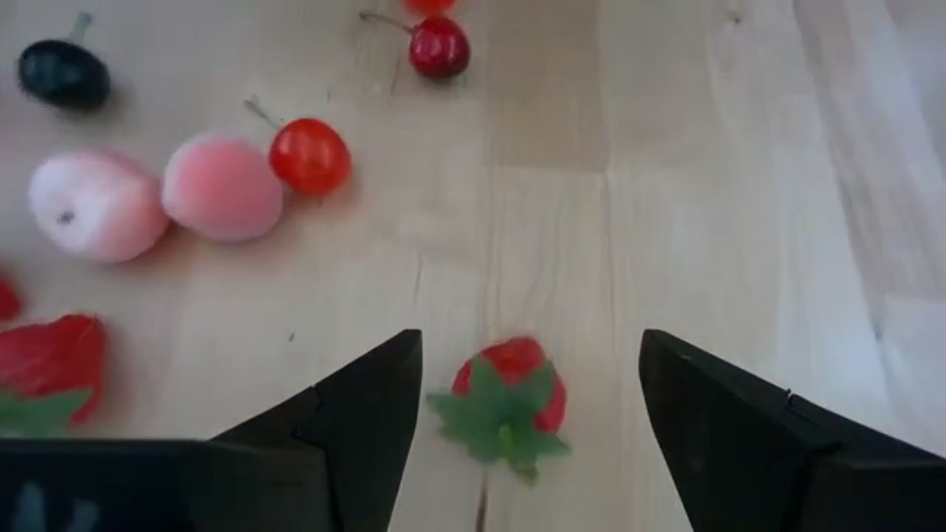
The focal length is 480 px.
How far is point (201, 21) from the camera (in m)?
0.191
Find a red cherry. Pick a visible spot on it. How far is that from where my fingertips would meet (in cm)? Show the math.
Where the fingertips would meet: pixel (521, 354), depth ≈ 11.0 cm
Red cherry: pixel (309, 155), depth ≈ 15.3 cm
Ahead = object depth − fingertip depth = 15.3 − 11.0 = 4.3 cm
Right of the fingertips ≈ -6.4 cm
Down from the fingertips ≈ -5.6 cm
Total distance = √(ahead² + right² + down²) = √(4.3² + (-6.4)² + (-5.6)²) = 9.5 cm
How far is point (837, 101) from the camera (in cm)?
20.4
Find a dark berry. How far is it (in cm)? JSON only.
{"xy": [62, 73], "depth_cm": 15.6}
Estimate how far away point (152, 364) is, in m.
0.145
